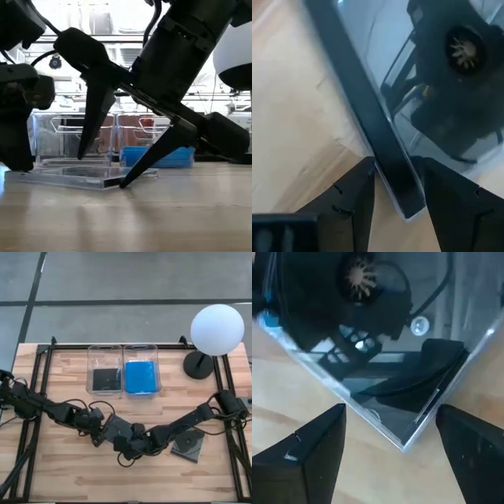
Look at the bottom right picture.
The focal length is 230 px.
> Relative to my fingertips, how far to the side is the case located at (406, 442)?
6 mm to the right
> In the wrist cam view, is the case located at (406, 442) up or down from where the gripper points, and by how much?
19 mm down
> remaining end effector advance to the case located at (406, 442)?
Roughly 6 mm
